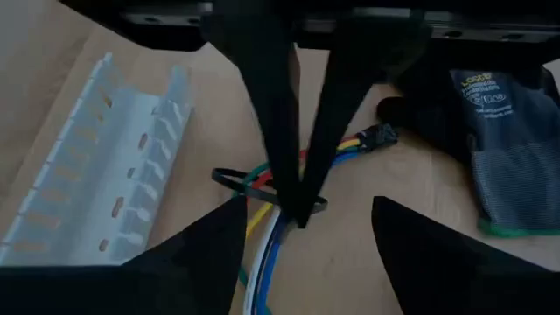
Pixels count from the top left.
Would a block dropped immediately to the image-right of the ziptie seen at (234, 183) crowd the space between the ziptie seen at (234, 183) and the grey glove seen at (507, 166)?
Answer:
yes
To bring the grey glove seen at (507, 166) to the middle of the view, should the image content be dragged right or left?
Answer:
left
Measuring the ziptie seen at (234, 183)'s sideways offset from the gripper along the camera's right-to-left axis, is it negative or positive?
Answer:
positive
